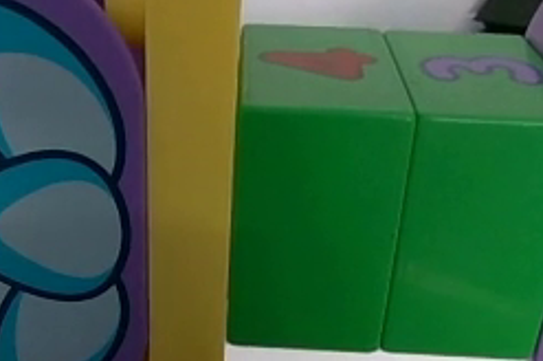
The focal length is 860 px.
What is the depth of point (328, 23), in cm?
30.6
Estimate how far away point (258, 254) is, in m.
0.11
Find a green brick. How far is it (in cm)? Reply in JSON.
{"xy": [324, 104], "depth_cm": 10.3}
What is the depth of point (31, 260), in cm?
10.9
